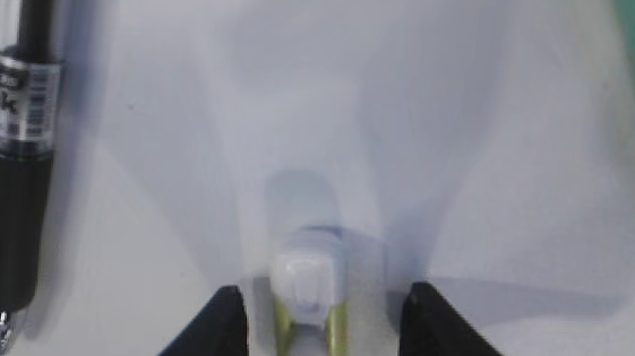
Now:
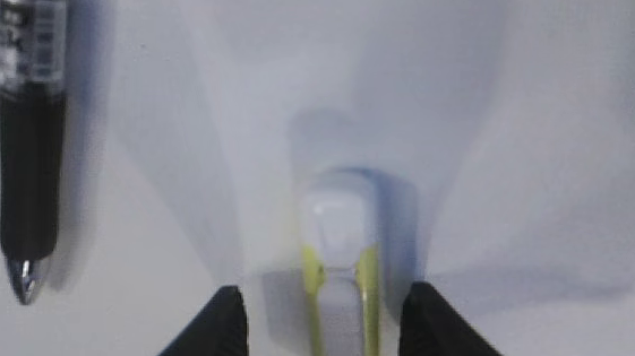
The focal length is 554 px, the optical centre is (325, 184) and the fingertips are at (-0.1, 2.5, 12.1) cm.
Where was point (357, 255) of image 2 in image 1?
[327, 311]
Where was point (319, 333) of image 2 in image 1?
out of view
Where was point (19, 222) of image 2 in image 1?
[0, 273]
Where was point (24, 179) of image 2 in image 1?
[8, 232]
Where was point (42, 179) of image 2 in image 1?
[25, 232]
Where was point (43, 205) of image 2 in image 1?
[25, 257]
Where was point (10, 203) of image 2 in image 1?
out of view
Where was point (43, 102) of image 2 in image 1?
[31, 159]
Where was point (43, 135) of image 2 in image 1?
[29, 190]
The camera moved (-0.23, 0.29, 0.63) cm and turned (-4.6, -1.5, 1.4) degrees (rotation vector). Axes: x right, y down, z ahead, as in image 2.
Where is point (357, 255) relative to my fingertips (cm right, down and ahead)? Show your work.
Match in image 1: (327, 311)
Lens distortion: small
Without the rotation = (327, 311) rotated by (4.6, 1.5, -1.4) degrees = (344, 265)
Disparity in x = 344 - 357 = -13 px
Pixels from centre = 344 - 325 = 19 px
Depth = (focal length * move right - pixels from centre * move ahead) / disparity = (554 * (-0.23) - 19 * 0.63) / (-13) = (-127.42 - 11.97) / (-13) = -139.39 / (-13) = 10.7 cm
Right of the camera = (x - centre x) * depth / focal length = (357 - 325) * 10.7 / 554 = 0.6 cm
Down from the camera = (y - centre y) * depth / focal length = (255 - 184) * 10.7 / 554 = 1.4 cm
Offset = (right, down, depth) - fingertips = (0.6, 1.4, 10.7) - (-0.1, 2.5, 12.1) = (0.7, -1.1, -1.4) cm
If I closed now, would that point be between the fingertips? maybe
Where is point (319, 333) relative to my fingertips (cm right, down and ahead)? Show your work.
Match in image 1: out of view, so can't triangulate
Depth: about 11.5 cm
Right of the camera = (x - centre x) * depth / focal length = (319 - 325) * 11.5 / 554 = -0.1 cm
Down from the camera = (y - centre y) * depth / focal length = (333 - 184) * 11.5 / 554 = 3.1 cm
Offset = (right, down, depth) - fingertips = (-0.1, 3.1, 11.5) - (-0.1, 2.5, 12.1) = (0.0, 0.6, -0.6) cm
If I closed now, would that point be between the fingertips? yes
